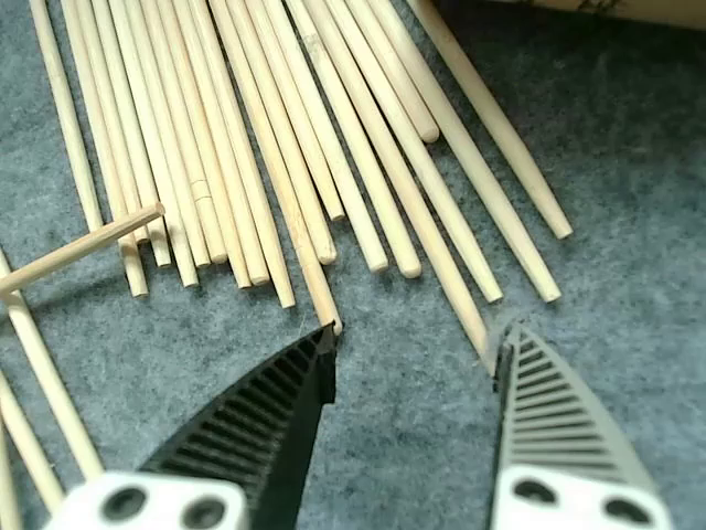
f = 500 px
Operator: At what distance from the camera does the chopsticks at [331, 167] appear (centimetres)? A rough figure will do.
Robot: About 15 centimetres.
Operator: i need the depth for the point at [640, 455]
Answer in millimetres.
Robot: About 121 millimetres.
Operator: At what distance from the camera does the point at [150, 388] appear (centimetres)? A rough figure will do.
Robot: About 16 centimetres.
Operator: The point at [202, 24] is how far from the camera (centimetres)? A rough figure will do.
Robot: About 16 centimetres.
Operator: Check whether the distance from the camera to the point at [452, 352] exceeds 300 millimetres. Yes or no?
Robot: No.
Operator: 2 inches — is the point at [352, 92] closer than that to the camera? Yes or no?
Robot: No.
